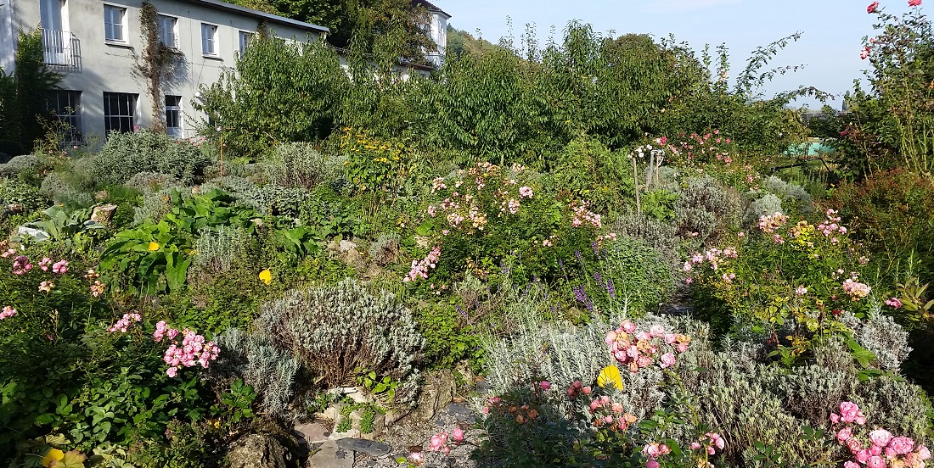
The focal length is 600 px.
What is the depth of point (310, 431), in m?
3.836
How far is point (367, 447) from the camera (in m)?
3.710
